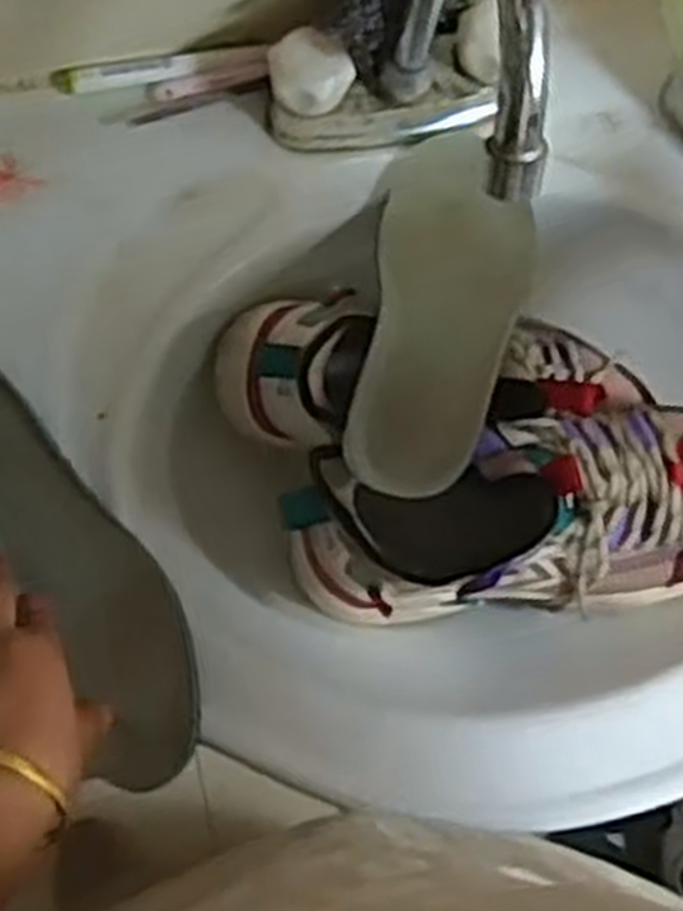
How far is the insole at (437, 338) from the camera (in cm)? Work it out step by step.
Edges: (474, 136), (414, 498)
True size ≈ 18.0 cm
Size in pixels = √((474 − 414)² + (498 − 136)²) = 367 px
Focal length ≈ 1200 px
Depth = focal length × true size / size in pixels = 1200 × 18.0 / 367 = 58.9 cm
